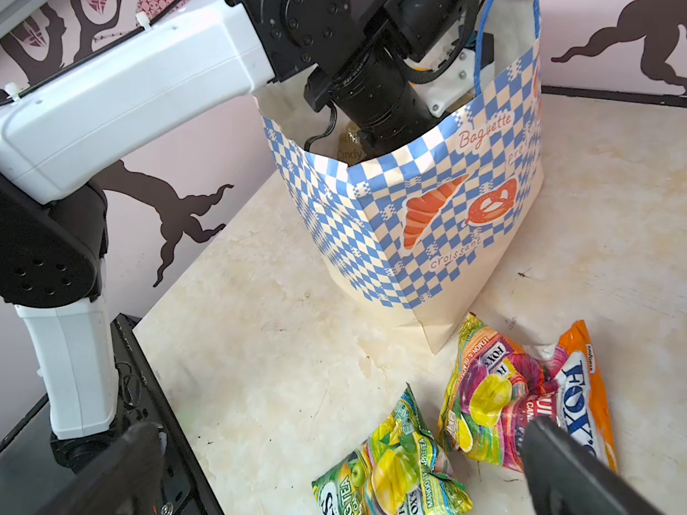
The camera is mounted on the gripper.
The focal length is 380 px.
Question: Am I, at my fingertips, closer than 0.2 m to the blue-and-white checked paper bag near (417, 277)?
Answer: No

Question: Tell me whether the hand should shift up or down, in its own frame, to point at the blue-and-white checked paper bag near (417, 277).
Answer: Down

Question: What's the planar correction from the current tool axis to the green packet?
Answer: 0.047 m to the right, 0.263 m down

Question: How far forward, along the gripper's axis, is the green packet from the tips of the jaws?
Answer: 0.132 m

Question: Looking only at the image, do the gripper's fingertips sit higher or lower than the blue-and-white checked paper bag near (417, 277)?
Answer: Lower

